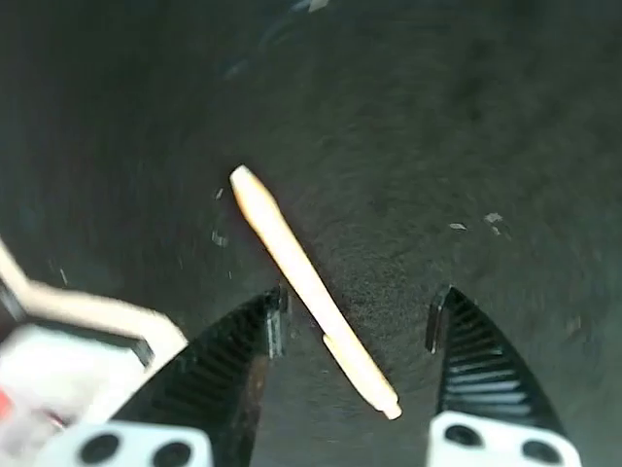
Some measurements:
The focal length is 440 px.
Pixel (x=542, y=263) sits 19.9 cm from the camera.
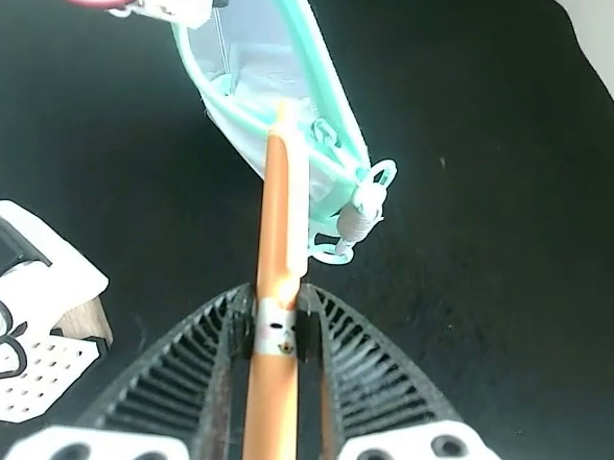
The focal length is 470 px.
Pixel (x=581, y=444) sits 37.5 cm from the camera.
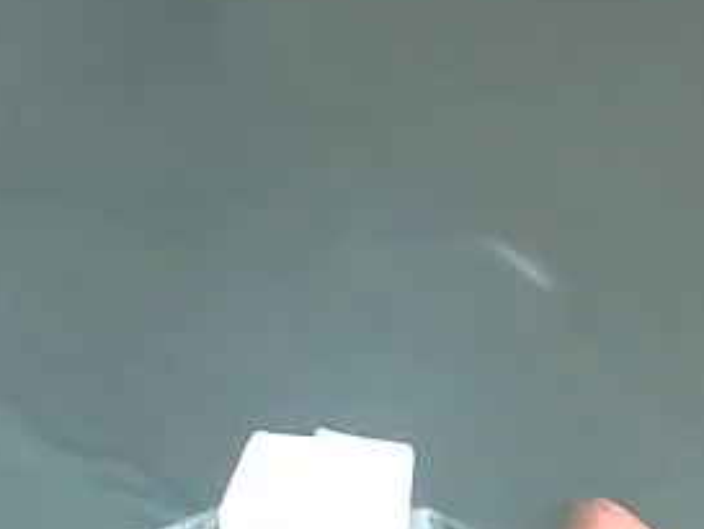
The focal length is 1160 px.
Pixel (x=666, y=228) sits 29.5 cm from the camera.
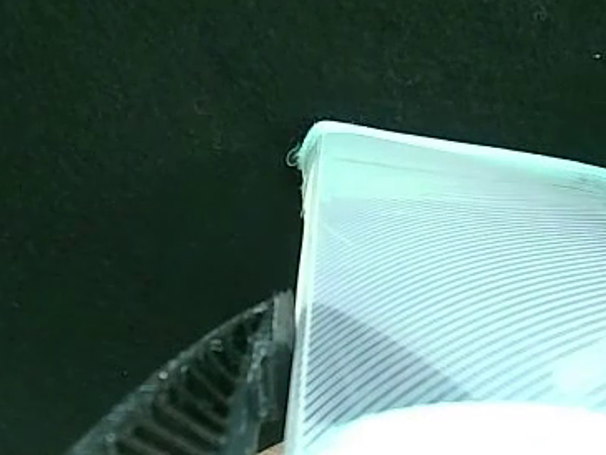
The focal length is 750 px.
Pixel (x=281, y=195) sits 32.7 cm from the camera.
